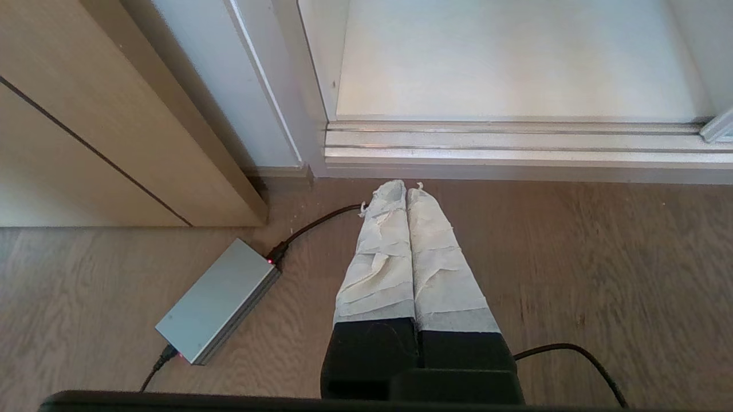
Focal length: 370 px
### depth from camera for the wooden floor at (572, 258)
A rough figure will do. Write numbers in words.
seven hundred twenty-four millimetres

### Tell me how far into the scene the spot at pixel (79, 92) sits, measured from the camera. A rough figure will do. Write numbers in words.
four hundred millimetres

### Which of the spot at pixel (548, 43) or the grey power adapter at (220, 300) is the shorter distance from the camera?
the grey power adapter at (220, 300)

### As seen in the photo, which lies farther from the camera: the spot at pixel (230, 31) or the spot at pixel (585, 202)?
the spot at pixel (585, 202)

